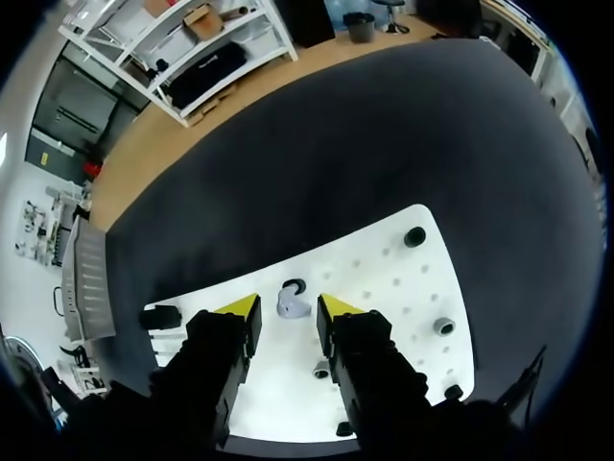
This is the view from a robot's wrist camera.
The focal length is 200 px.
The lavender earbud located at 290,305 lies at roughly 10.0 centimeters from the camera.
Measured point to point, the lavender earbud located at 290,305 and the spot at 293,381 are 7.2 centimeters apart.
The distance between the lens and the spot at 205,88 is 133.6 centimeters.
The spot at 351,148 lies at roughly 14.8 centimeters from the camera.
